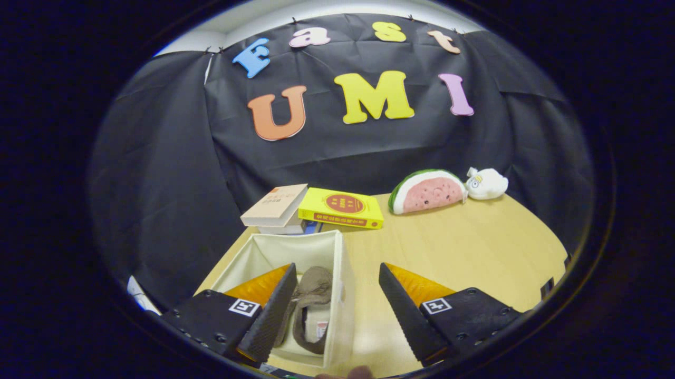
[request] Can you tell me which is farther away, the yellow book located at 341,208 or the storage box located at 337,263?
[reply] The yellow book
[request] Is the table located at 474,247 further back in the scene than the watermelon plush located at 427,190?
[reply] No
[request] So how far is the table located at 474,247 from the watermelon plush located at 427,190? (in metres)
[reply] 0.280 m
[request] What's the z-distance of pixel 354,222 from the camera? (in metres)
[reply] 0.516 m
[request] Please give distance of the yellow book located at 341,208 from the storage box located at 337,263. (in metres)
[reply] 0.326 m
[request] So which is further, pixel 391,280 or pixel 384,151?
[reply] Pixel 384,151
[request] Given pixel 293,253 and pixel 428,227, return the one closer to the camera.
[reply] Pixel 293,253
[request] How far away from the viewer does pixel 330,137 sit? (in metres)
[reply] 0.782 m
